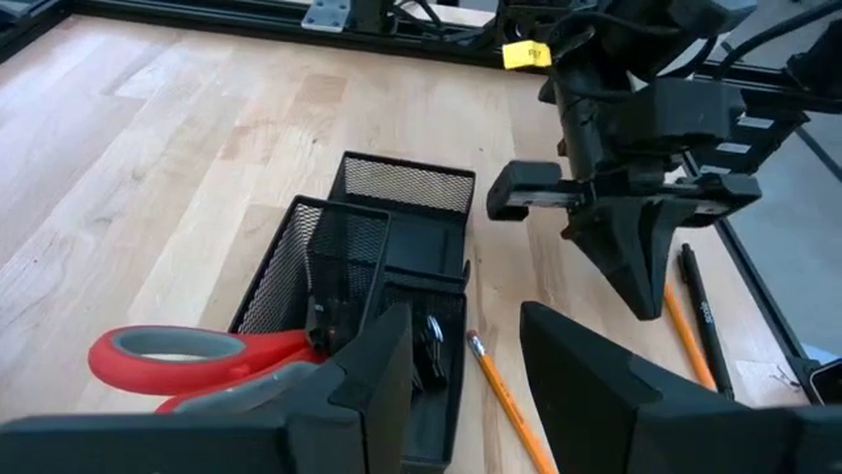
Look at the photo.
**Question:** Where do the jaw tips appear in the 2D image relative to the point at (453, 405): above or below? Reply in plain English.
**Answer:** In the 2D image, the jaw tips are above the point at (453, 405).

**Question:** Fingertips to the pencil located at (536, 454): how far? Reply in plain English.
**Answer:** About 180 mm from the pencil located at (536, 454).

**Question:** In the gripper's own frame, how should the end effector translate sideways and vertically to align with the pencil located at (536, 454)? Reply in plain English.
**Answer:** The alignment correction needed for the pencil located at (536, 454) in the gripper's own frame is 54 mm right and 145 mm down.

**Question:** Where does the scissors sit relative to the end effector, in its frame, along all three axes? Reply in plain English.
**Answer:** Approximately 73 mm left, 35 mm down and 25 mm forward.

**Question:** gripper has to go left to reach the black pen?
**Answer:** no

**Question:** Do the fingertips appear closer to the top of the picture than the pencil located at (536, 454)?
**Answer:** Yes.

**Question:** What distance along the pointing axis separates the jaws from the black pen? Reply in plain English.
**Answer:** Around 224 mm to go.

